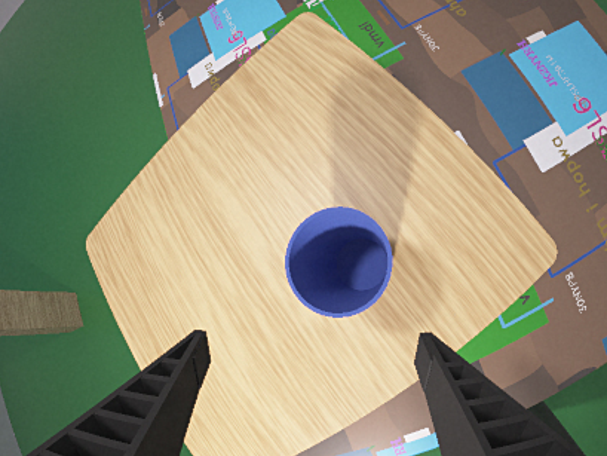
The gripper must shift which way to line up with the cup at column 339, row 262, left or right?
right
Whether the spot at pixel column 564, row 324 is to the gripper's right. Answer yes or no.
yes
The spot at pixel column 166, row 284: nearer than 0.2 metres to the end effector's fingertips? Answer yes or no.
no
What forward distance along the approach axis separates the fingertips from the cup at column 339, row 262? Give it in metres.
0.180
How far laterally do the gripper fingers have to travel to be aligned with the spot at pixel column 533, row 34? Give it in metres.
right 0.228
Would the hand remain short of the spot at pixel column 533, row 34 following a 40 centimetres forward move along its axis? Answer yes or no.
no
